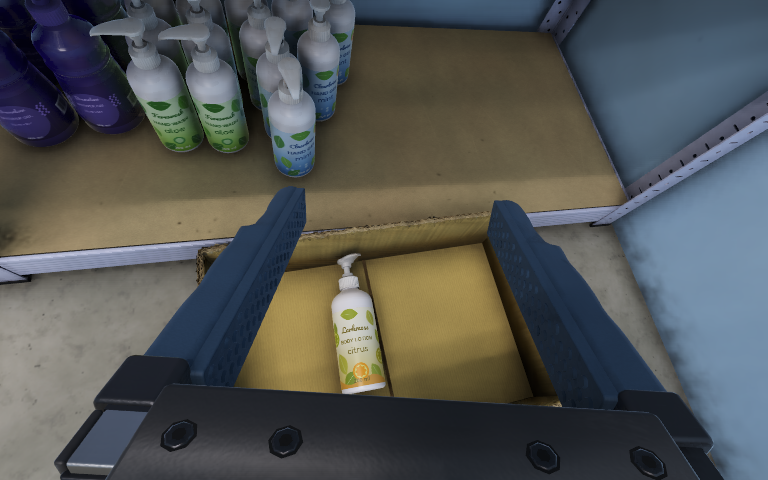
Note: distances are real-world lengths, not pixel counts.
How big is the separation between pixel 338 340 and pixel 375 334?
1.82 inches

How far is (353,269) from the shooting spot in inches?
21.51

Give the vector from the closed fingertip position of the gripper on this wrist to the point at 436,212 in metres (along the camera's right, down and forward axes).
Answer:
(0.069, -0.027, 0.377)

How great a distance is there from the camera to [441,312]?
545 mm

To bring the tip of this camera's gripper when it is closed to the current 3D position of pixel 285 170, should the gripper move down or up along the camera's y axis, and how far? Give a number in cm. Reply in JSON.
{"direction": "up", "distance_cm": 8.0}

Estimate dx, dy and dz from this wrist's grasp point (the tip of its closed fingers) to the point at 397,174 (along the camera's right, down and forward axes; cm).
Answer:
(1.4, -8.3, 39.1)

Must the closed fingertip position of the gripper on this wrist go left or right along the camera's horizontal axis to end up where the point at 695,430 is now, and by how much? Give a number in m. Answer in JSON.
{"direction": "right", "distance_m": 0.051}

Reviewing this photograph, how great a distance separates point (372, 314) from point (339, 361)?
0.228ft

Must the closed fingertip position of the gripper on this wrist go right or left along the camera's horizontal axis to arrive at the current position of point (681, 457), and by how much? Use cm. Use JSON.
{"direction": "right", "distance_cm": 3.7}

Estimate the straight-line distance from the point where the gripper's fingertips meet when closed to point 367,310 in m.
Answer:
0.327

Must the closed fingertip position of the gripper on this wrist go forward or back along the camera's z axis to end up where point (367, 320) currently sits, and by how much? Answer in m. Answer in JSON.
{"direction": "forward", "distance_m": 0.303}

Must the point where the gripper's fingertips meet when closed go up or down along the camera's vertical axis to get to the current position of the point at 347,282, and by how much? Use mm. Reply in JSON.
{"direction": "down", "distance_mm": 68}

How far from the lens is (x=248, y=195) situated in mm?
503

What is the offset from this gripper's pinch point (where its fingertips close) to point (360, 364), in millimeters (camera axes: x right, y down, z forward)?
(-34, 159, 279)

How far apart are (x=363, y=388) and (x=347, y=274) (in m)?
0.145

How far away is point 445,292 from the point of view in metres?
0.558

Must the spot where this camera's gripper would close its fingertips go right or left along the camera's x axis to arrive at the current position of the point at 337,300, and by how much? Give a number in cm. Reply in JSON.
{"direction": "left", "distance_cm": 6.5}

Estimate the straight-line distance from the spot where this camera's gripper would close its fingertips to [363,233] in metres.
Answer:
0.300

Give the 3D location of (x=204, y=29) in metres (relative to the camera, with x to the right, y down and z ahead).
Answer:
(-0.179, -0.210, 0.379)

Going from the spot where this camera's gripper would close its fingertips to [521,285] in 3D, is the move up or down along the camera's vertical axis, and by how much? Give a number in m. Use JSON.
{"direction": "down", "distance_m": 0.028}
